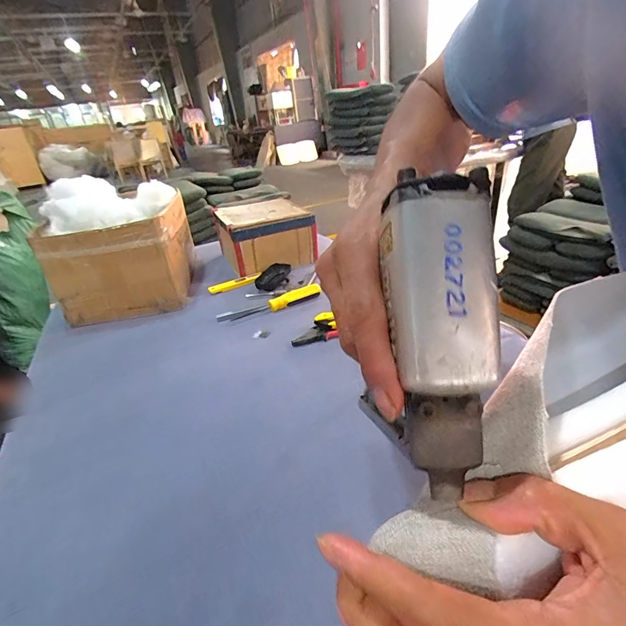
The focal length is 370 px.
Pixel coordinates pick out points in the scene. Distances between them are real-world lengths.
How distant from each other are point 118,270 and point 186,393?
0.339m

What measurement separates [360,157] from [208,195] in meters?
0.977

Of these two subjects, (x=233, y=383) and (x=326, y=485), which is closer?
(x=326, y=485)

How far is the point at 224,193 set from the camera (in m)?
2.447

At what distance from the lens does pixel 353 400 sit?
50.0 centimetres

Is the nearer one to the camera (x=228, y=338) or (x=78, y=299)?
(x=228, y=338)

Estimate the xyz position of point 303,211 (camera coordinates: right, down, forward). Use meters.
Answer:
(-0.024, -0.255, 0.937)

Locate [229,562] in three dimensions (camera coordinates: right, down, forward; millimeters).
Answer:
(-76, 228, 341)

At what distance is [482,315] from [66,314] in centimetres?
86.6

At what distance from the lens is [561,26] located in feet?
0.754

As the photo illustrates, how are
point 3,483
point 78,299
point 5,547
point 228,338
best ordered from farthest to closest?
point 78,299, point 228,338, point 3,483, point 5,547

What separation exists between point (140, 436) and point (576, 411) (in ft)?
1.543

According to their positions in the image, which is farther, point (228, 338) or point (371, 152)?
point (371, 152)

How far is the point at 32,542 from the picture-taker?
0.378m

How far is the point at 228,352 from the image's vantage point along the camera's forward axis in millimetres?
635

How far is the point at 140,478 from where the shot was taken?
16.79 inches

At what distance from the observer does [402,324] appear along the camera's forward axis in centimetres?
15.8

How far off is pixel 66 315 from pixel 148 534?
58.7 cm

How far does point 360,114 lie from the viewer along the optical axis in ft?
7.373

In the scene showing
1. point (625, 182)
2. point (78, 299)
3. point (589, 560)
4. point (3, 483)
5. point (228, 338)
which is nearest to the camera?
point (589, 560)

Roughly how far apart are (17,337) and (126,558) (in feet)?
7.068

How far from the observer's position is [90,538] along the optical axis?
36.8 centimetres

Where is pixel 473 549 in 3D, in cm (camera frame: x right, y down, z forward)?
(6.5, 9.6, 15.2)
